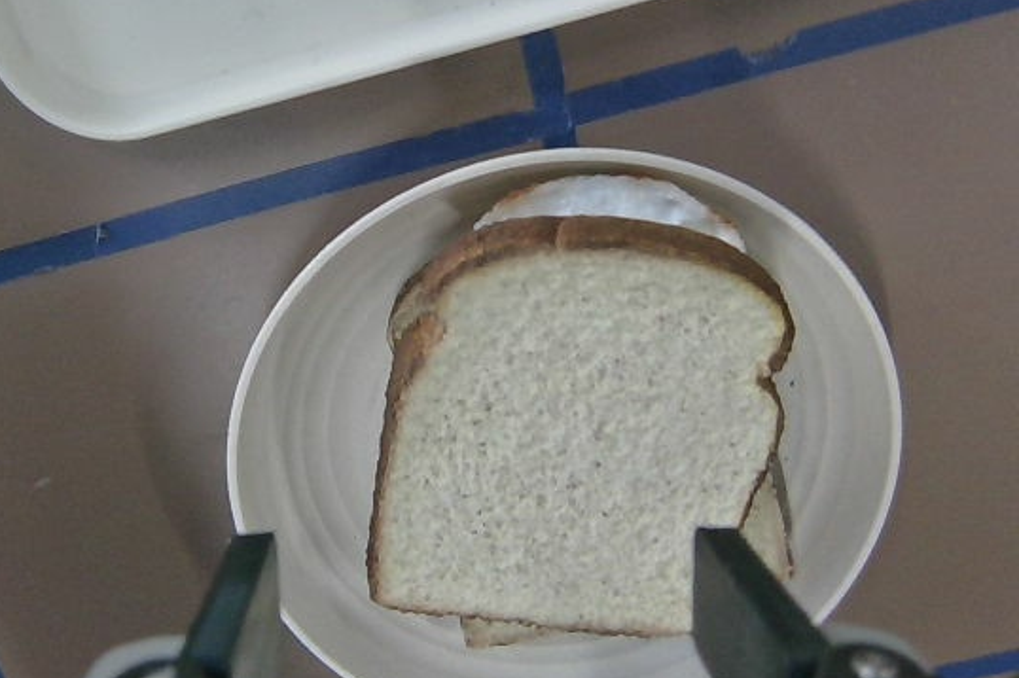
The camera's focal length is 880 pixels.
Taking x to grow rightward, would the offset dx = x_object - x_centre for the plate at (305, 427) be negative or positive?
negative
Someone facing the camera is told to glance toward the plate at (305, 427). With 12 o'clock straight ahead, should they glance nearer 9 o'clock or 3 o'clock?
3 o'clock
